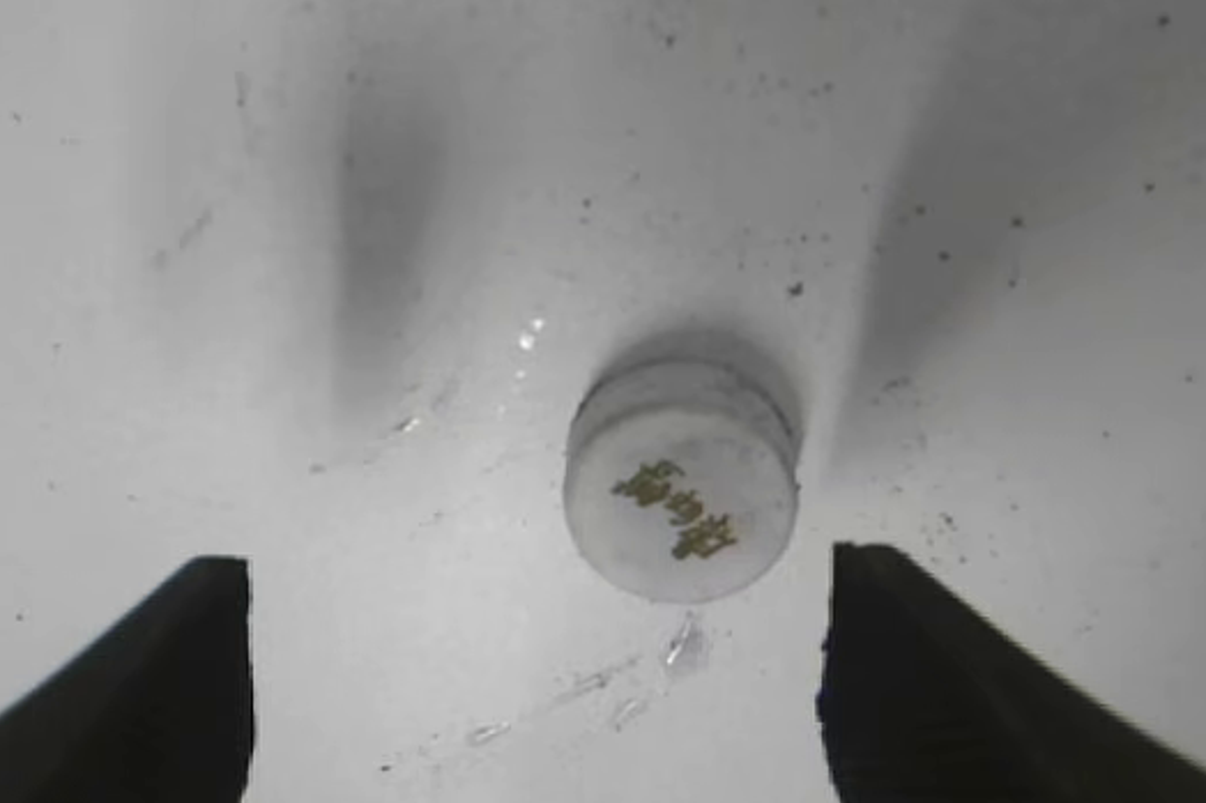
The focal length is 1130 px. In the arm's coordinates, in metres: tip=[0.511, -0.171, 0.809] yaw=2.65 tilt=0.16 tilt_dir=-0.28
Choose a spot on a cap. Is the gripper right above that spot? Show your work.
Cap: pixel (684, 482)
Spot straight below the gripper: (566, 526)
Error right in the picture ≈ 0.015 m
Error up in the picture ≈ 0.007 m
Picture right, in the arm's axes = (cos(yaw), sin(yaw)) = (cos(2.65), sin(2.65)) = (-0.882, 0.472)
Picture up, in the arm's axes = (-sin(yaw), cos(yaw)) = (-0.472, -0.882)
Move = error right × picture right + error up × picture up = 0.015 × (-0.882, 0.472) + 0.007 × (-0.472, -0.882) = (-0.017, 0.001) m
Target = tip + move = (0.511, -0.171) + (-0.017, 0.001) = (0.494, -0.170) m
Length of the move = √((-0.017)² + 0.001²) = 0.017 m
Lined up (within 0.02 m)? 0.017 < 0.02, so yes
